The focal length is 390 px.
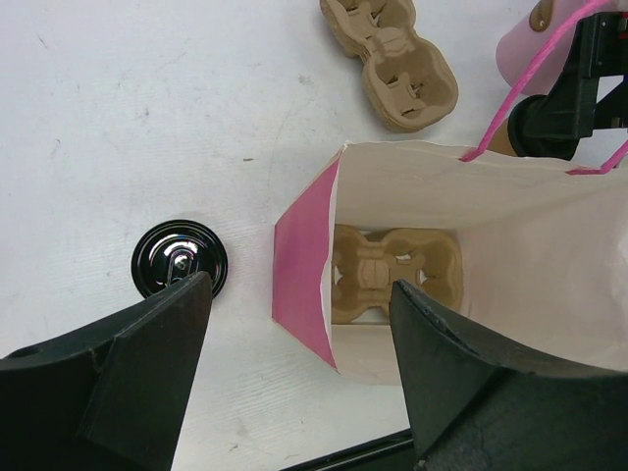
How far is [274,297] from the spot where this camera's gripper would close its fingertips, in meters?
0.27

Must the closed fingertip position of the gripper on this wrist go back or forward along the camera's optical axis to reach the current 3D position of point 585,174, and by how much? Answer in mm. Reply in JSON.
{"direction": "forward", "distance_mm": 92}

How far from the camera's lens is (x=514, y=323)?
14.91 inches

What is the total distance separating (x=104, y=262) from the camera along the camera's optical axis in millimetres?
403

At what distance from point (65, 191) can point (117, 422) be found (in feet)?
1.32

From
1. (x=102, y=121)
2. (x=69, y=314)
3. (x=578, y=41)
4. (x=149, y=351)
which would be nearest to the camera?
(x=149, y=351)

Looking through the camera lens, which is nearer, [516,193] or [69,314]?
[516,193]

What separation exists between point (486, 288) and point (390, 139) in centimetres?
21.8

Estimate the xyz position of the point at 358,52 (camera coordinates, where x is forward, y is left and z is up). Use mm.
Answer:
(459, -56, 224)

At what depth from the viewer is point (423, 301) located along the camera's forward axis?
11.2cm

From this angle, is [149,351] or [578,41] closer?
[149,351]

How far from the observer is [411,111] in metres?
0.49

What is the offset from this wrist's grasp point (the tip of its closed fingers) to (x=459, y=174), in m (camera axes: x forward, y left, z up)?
(0.102, -0.102, 0.060)

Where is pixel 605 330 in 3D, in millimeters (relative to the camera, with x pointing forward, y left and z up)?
(279, -215, -66)

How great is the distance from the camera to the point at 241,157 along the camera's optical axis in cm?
45.3

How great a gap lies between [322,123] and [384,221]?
159 millimetres

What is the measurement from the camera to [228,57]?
0.47 m

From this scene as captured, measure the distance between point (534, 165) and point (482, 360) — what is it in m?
0.20

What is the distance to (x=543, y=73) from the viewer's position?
51.1 cm

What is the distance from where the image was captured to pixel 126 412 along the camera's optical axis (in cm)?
8.4

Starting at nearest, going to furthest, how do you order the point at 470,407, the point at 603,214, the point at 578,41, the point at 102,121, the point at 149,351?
the point at 470,407
the point at 149,351
the point at 603,214
the point at 578,41
the point at 102,121

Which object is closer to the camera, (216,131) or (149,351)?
(149,351)

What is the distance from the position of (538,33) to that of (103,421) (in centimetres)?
60.5

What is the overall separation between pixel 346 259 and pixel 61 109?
1.168ft

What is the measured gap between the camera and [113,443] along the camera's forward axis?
0.259 feet

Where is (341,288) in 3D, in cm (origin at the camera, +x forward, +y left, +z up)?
(44.9, -3.5, -5.7)

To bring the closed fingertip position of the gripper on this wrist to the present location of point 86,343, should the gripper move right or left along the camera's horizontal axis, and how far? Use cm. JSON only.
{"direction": "left", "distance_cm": 4.2}
